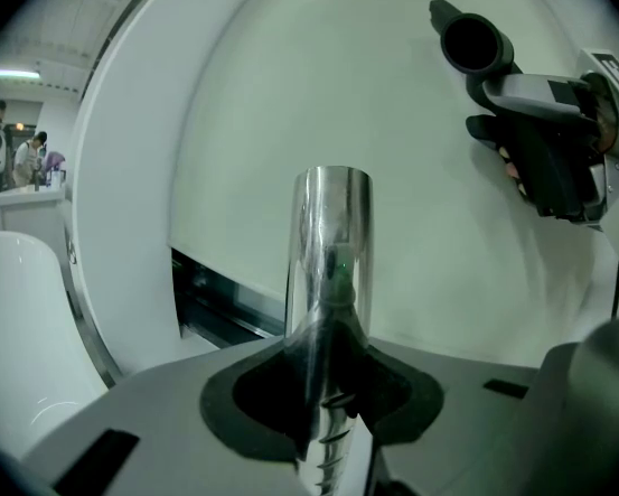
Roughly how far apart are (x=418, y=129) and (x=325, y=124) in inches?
4.65

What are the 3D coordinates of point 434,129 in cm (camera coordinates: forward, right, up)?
(15.1, 15.0, 14.6)

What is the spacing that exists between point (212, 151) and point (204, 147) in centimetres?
3.0

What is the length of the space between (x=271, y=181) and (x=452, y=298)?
29.8 cm

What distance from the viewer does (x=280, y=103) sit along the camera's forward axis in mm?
212

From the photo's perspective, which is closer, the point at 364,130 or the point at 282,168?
the point at 364,130

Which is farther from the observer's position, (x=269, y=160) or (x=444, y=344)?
(x=269, y=160)

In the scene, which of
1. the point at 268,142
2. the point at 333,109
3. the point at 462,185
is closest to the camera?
the point at 462,185

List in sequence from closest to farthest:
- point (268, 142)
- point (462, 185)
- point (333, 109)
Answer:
point (462, 185) → point (333, 109) → point (268, 142)

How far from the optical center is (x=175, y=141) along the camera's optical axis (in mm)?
265

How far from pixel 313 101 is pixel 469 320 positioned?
37.4cm

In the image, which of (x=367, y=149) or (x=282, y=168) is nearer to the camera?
(x=367, y=149)

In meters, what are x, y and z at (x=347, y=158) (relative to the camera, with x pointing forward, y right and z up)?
(0.196, 0.047, 0.113)

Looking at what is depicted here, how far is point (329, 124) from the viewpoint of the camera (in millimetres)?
195

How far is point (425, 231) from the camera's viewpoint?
17.7 centimetres

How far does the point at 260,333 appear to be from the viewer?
466 mm

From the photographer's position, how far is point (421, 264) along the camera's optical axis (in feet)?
0.604

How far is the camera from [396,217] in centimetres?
18.7

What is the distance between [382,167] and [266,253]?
0.200m

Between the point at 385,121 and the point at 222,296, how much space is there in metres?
0.688

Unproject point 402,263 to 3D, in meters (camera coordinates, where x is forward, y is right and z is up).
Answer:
(0.192, 0.115, -0.019)

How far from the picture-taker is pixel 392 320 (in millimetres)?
185

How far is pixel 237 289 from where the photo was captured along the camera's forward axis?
60.8 centimetres
